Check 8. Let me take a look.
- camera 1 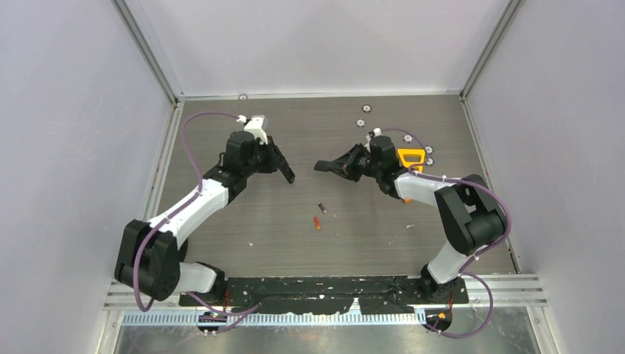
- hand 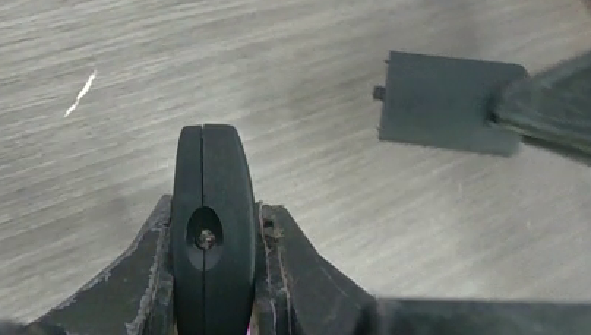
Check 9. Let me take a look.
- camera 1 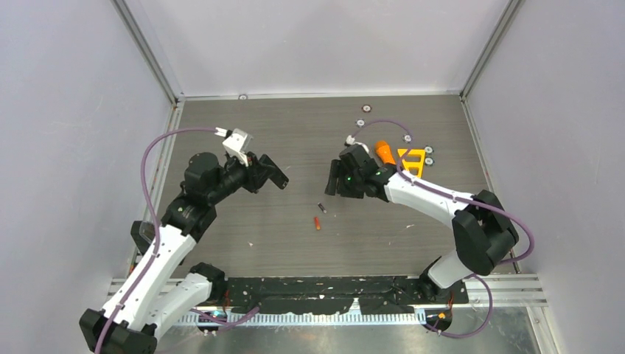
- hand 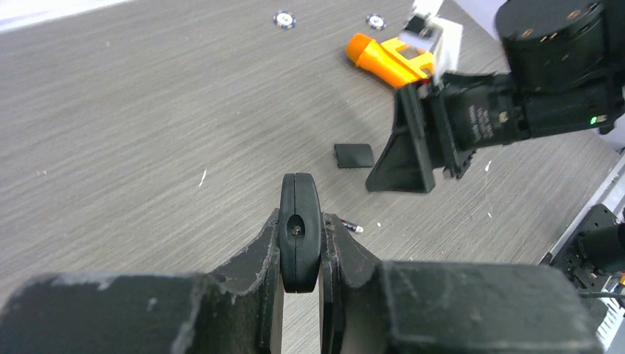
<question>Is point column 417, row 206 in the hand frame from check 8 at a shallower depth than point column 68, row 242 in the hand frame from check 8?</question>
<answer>No.</answer>
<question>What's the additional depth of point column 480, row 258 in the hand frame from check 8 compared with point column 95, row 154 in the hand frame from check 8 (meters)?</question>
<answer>Looks like 0.089 meters.</answer>
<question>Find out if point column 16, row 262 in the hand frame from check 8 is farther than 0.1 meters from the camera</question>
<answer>Yes.</answer>
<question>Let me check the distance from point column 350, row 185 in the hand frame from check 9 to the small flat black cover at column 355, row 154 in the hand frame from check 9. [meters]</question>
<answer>~0.049 meters</answer>
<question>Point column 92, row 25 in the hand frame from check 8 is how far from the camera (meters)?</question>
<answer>Approximately 0.286 meters.</answer>
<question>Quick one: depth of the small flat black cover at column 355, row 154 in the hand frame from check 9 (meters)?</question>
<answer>Its depth is about 0.470 meters.</answer>
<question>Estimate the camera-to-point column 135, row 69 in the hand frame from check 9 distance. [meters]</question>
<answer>0.452 meters or so.</answer>
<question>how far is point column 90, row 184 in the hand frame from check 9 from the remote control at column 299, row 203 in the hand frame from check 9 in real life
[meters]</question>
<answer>Close to 0.375 meters.</answer>
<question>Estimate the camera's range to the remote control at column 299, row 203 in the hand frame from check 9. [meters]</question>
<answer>Looks like 0.102 meters.</answer>
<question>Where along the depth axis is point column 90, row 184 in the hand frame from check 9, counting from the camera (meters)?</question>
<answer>It's roughly 0.373 meters from the lens.</answer>
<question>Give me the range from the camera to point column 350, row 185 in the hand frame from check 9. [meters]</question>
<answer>Approximately 0.451 meters.</answer>
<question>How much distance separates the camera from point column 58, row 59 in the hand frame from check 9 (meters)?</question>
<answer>Roughly 0.432 meters from the viewpoint.</answer>
